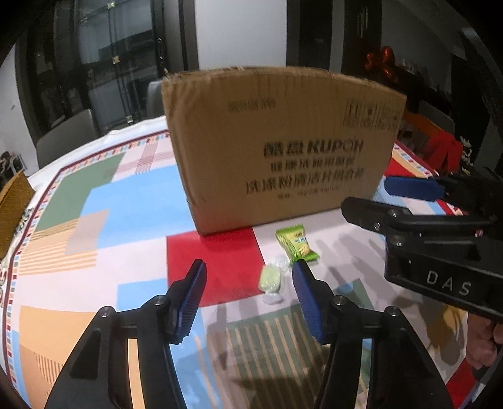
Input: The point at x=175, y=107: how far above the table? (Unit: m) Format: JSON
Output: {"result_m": 0.137}
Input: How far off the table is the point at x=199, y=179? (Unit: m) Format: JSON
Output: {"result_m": 0.077}
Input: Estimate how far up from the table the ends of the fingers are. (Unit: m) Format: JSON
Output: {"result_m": 0.047}
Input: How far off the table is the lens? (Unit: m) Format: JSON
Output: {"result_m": 0.167}
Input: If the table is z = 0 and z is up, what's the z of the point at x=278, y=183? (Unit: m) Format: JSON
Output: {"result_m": 0.059}
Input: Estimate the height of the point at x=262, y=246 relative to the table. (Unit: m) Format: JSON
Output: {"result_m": 0.000}
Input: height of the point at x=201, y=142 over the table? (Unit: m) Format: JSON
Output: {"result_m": 0.108}
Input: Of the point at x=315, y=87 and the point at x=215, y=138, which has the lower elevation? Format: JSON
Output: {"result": "point at x=215, y=138"}
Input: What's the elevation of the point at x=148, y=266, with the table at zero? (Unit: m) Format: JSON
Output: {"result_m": 0.000}
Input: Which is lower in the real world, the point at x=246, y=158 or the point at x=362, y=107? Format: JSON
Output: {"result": "point at x=246, y=158"}
